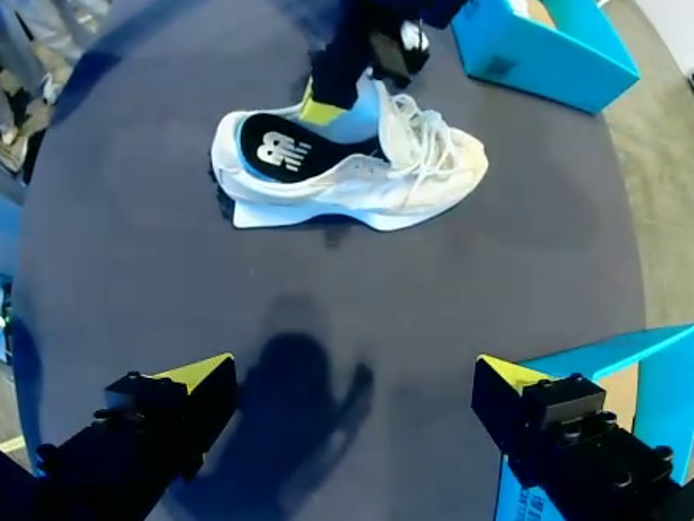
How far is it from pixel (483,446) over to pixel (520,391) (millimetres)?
333mm
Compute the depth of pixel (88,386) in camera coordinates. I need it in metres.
0.276m
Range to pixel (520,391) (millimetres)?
77mm
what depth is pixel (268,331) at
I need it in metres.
0.322m
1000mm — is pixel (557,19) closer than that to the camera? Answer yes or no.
yes
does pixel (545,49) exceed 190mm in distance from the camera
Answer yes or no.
yes
